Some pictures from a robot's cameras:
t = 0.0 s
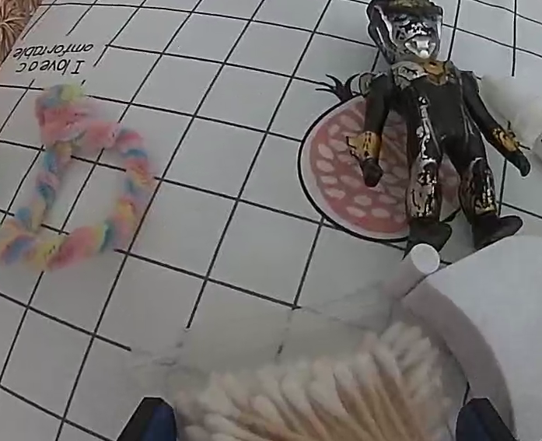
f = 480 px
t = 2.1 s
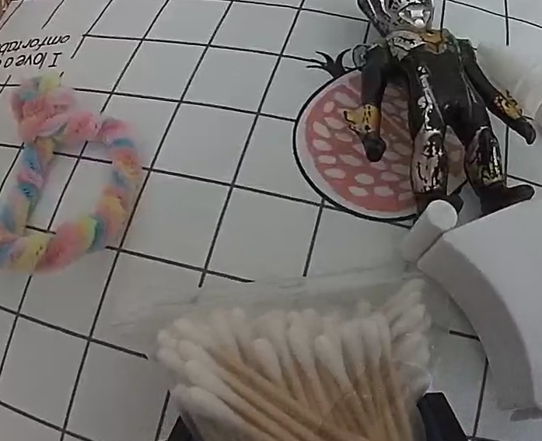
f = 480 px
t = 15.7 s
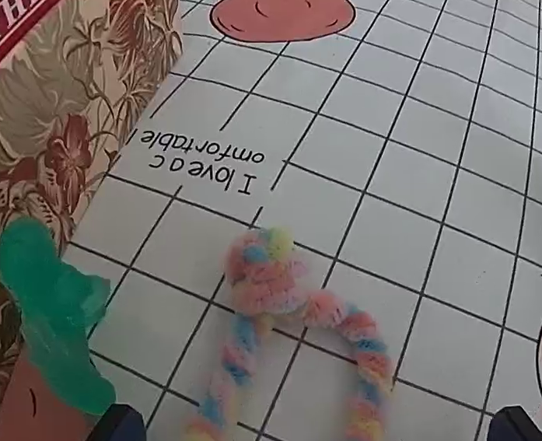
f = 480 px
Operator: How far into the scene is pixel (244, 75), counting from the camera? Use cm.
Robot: I'd say 20 cm.
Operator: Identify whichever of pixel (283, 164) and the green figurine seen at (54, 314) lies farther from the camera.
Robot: Pixel (283, 164), by depth.
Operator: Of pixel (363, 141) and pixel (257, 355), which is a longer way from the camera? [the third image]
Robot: It's pixel (363, 141).
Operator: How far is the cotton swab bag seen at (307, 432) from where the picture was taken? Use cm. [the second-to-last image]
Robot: The depth is 10 cm.
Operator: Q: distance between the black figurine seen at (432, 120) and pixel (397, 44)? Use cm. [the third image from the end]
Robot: Roughly 4 cm in a straight line.
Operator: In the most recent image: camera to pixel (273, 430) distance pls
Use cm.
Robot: About 12 cm.
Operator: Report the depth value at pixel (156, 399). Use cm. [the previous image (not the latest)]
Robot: That's 13 cm.
